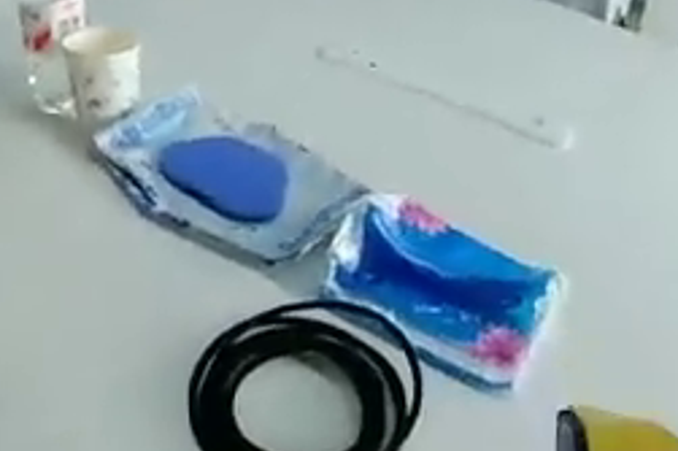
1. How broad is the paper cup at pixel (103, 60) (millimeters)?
Around 60mm
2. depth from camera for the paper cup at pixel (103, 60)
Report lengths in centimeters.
Around 43.5cm
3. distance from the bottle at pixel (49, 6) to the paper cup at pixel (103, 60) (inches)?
Around 3.2in
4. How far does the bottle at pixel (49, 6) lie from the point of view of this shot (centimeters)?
Around 45.6cm
